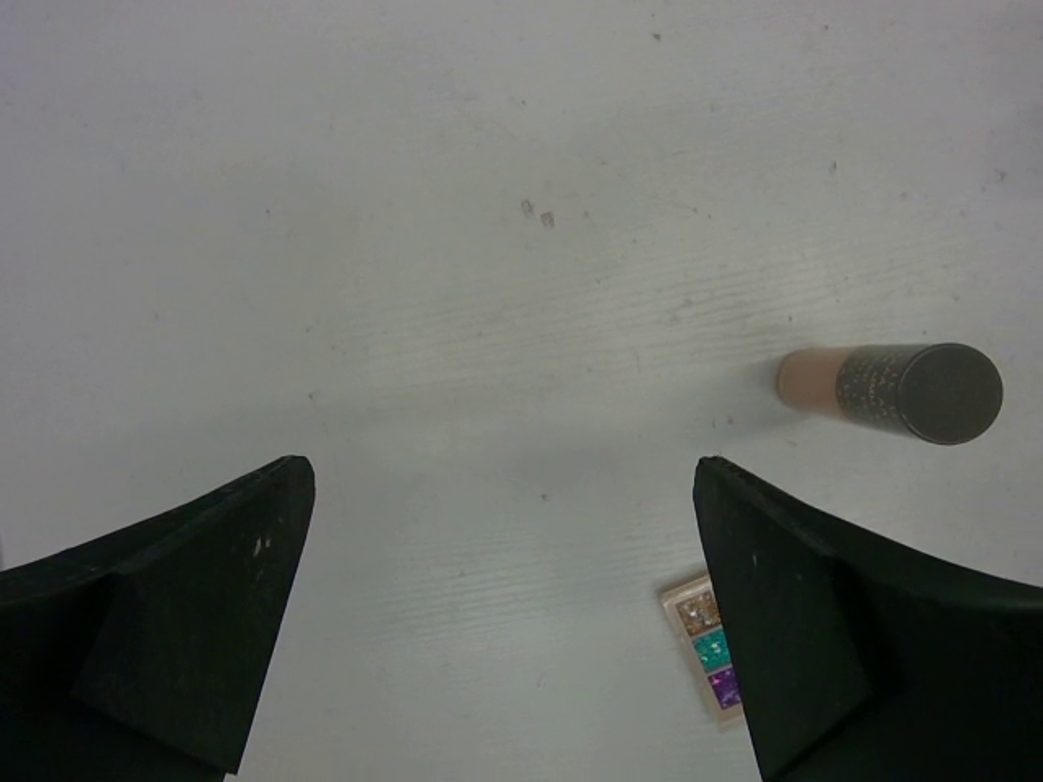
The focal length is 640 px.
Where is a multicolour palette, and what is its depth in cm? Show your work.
Location: (690, 603)
Opposite edges: (683, 583), (733, 722)
Size in pixels = √((733 - 683)² + (722 - 583)²) = 148 px
Actual size ≈ 7.3 cm
Distance = focal length × actual size / size in pixels = 640 × 7.3 / 148 = 31.6 cm
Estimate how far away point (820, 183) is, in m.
0.292
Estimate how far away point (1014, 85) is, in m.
0.284
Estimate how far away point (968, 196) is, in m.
0.287
